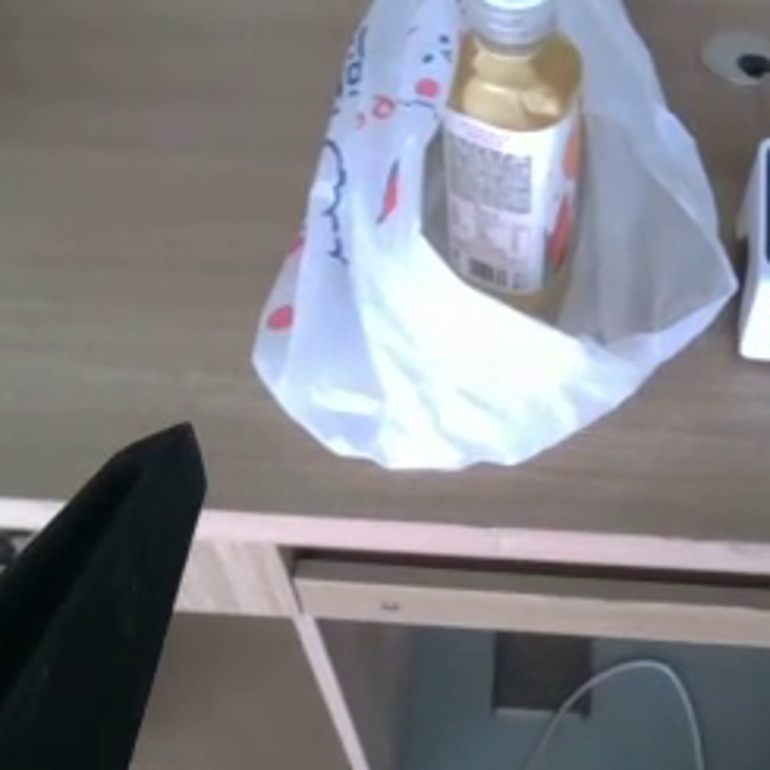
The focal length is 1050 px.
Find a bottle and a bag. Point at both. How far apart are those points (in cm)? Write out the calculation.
Bottle: at (513, 102), depth ≈ 48.4 cm
Bag: at (422, 378), depth ≈ 47.4 cm
Difference in the image plane ≈ 13.6 cm
Depth difference = 48.4 - 47.4 = 1.0 cm
Total distance = √(difference in the image plane² + depth difference²) = √(13.6² + 1.0²) = 13.6 cm
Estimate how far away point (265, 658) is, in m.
1.117
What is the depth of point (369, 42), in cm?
54.1
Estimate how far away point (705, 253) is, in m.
0.533
